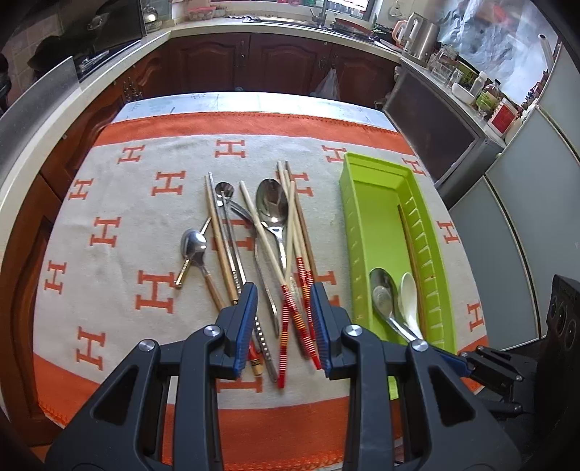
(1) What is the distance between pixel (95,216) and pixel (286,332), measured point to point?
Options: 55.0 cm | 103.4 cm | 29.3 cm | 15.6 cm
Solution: 29.3 cm
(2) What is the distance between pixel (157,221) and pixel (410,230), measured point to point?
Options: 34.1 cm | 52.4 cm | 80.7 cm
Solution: 34.1 cm
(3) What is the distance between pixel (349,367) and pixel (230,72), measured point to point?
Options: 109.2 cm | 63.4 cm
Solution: 109.2 cm
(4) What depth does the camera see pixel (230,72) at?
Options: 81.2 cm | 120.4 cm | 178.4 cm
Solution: 81.2 cm
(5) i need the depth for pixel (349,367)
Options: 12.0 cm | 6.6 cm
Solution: 6.6 cm
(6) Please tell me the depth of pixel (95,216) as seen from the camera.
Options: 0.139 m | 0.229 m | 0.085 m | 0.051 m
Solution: 0.229 m
